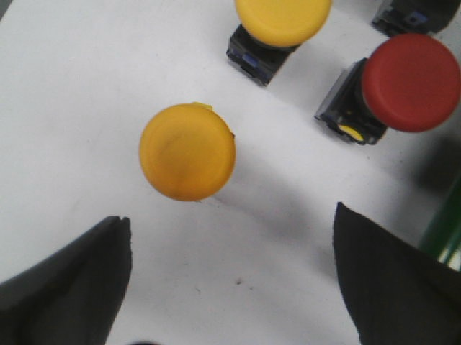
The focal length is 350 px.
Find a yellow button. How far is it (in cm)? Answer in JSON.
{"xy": [186, 152], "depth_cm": 13.9}
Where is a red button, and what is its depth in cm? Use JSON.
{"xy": [411, 81], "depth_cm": 14.0}
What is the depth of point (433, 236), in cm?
15.0
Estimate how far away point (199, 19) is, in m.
0.216
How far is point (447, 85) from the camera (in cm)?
14.0
